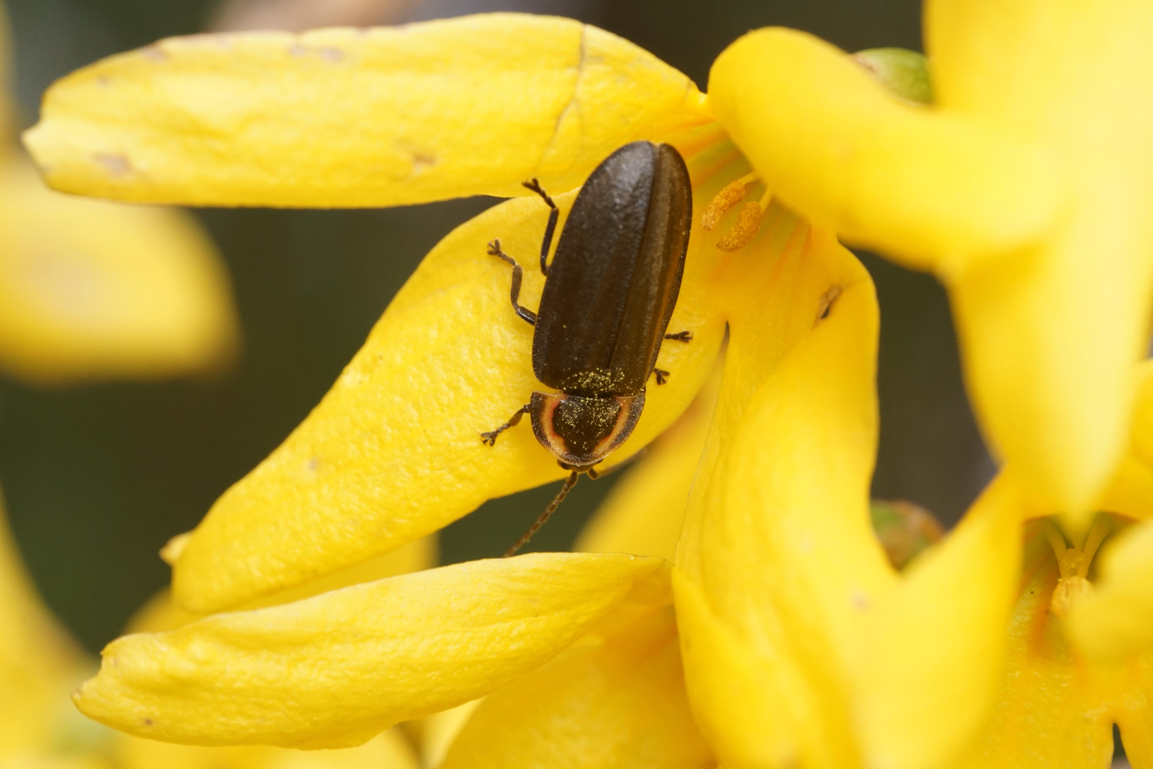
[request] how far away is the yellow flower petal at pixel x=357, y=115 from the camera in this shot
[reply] 2.4 in
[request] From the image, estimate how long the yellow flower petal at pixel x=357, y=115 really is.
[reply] 0.9 in
